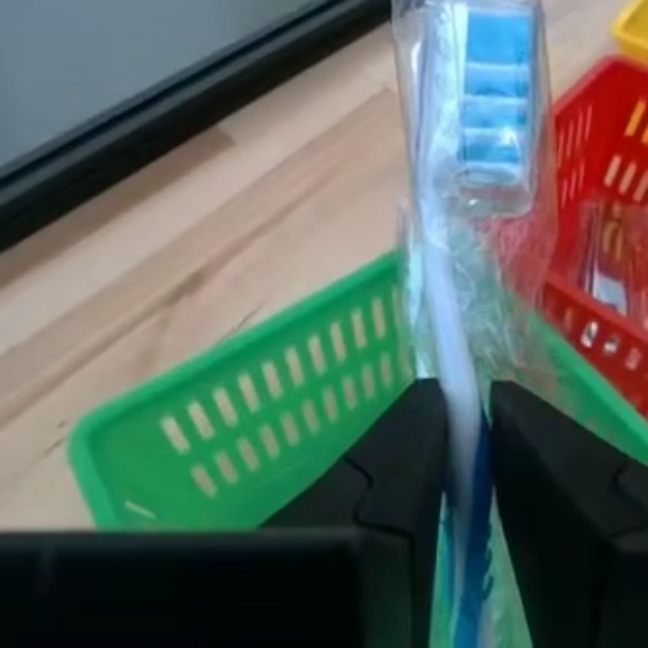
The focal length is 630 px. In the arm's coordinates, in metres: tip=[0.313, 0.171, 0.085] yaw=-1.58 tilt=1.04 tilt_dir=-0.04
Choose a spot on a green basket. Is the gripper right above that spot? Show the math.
Green basket: at (251, 416)
Spot straight below the gripper: (431, 571)
Error right in the image ~ -0.051 m
Error up in the image ~ 0.032 m
Image right, in the arm's axes = (cos(yaw), sin(yaw)) = (cos(-1.58), sin(-1.58)) = (-0.009, -1.000)
Image up, in the arm's axes = (-sin(yaw), cos(yaw)) = (1.000, -0.009)
Move = error right * image right + error up * image up = -0.051 * (-0.009, -1.000) + 0.032 * (1.000, -0.009) = (0.032, 0.051) m
Target = tip + move = (0.313, 0.171) + (0.032, 0.051) = (0.345, 0.222) m
Distance to move = sqrt(0.032**2 + 0.051**2) = 0.060 m
Lined up (within 0.02 m)? 0.060 >= 0.02, so no
